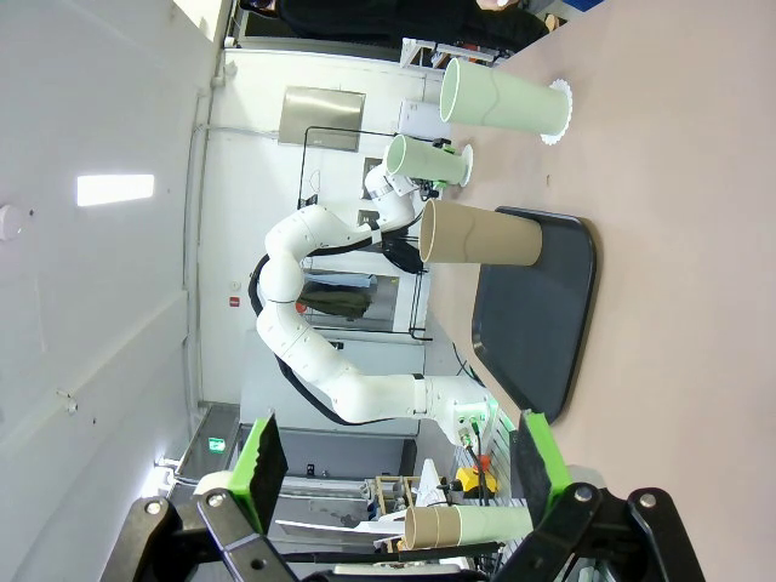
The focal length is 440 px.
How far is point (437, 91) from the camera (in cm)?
399.5
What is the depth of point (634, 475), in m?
0.347
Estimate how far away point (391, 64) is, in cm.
388.9
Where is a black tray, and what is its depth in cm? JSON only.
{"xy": [529, 320], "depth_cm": 60.1}
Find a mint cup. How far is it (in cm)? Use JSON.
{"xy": [480, 96], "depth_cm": 48.2}
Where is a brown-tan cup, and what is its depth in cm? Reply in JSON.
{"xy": [458, 233], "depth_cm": 54.6}
